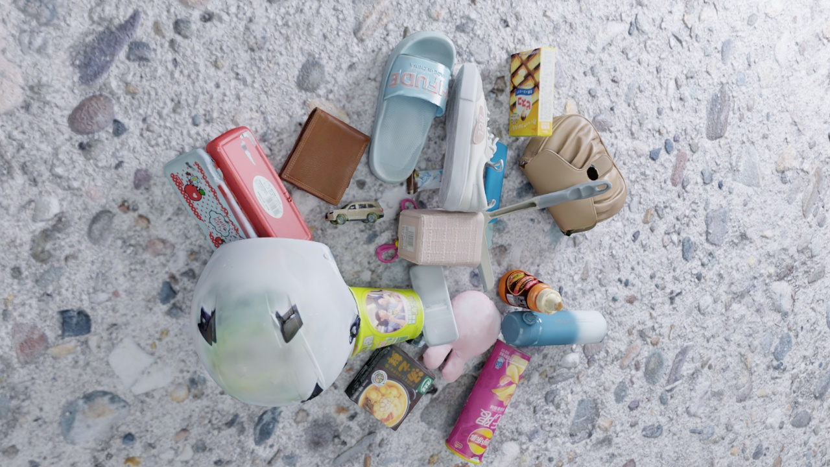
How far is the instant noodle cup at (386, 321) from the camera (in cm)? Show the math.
Opposite edges: (360, 321), (424, 321)
Physical span parallel to the image plane ≈ 10.0 cm
Apparent span = 424 − 360 = 64 px
Focal length ≈ 600 px
Distance from the camera = focal length × physical span / apparent span = 600 × 10.0 / 64 = 93.8 cm
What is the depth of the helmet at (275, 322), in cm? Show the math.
Opposite edges: (272, 238), (272, 407)
Physical span parallel to the image plane ≈ 22.7 cm
Apparent span = 407 − 238 = 169 px
Distance from the camera = focal length × physical span / apparent span = 600 × 22.7 / 169 = 80.6 cm
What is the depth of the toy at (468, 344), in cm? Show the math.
Opposite edges: (486, 296), (443, 379)
Physical span parallel to the image plane ≈ 16.2 cm
Apparent span = √((486 − 443)² + (379 − 296)²) = 93 px
Distance from the camera = focal length × physical span / apparent span = 600 × 16.2 / 93 = 104.5 cm
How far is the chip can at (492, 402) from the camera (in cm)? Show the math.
Opposite edges: (515, 348), (460, 457)
Physical span parallel to the image plane ≈ 21.6 cm
Apparent span = √((515 − 460)² + (457 − 348)²) = 122 px
Distance from the camera = focal length × physical span / apparent span = 600 × 21.6 / 122 = 106.2 cm
